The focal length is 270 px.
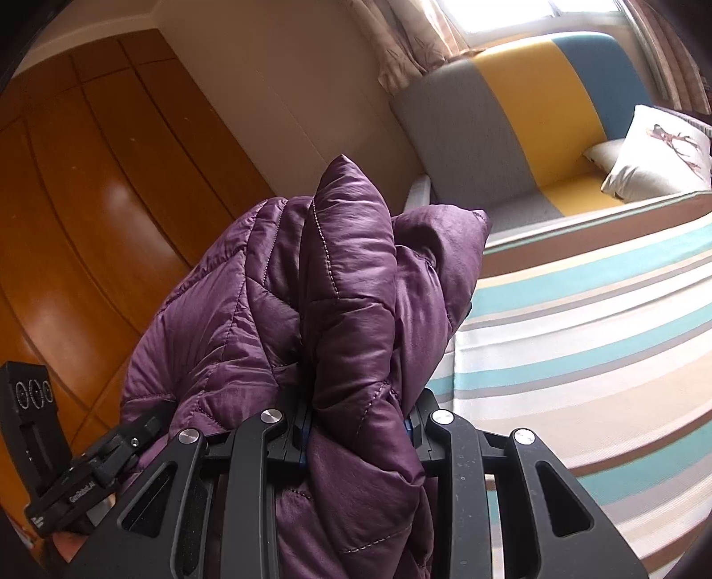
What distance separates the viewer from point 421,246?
0.410 ft

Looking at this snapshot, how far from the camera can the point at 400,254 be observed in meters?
0.12

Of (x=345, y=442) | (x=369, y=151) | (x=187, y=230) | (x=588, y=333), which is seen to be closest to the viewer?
(x=345, y=442)

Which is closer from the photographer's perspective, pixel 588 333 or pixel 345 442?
pixel 345 442

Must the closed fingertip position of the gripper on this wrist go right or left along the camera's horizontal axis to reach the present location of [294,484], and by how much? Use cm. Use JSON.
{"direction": "left", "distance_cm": 2.1}

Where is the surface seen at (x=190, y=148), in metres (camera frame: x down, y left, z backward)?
(-0.798, 0.901, -1.142)

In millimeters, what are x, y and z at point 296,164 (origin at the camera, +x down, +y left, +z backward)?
(-770, 354, -1457)

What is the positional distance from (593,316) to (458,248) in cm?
19.0

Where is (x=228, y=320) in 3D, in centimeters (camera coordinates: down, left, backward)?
(1.2, 6.7, -13.3)

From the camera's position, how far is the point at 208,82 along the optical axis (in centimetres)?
114.5

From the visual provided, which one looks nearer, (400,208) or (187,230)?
(187,230)

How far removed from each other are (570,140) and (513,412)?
101.2 cm

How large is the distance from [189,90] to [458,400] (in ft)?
6.54

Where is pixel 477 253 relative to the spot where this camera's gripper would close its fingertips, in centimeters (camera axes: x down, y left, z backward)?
(-5.8, -6.0, 0.0)

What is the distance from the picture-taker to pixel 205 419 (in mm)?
99

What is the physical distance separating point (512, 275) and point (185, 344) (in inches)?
13.15

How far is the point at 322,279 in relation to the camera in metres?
0.10

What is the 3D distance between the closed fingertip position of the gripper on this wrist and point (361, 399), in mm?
50

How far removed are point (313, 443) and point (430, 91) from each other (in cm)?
110.5

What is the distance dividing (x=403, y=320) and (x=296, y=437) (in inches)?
2.17

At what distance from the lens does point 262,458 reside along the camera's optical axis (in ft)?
0.20

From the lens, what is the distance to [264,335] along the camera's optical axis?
12.5 cm

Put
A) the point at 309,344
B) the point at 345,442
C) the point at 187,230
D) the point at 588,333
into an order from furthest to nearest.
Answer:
1. the point at 187,230
2. the point at 588,333
3. the point at 309,344
4. the point at 345,442

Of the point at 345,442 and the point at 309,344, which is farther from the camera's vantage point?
the point at 309,344

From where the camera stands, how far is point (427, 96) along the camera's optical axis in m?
0.80

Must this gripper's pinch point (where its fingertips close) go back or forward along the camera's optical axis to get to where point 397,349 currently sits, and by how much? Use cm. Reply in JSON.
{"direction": "back", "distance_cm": 3.5}

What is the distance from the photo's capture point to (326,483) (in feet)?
0.23
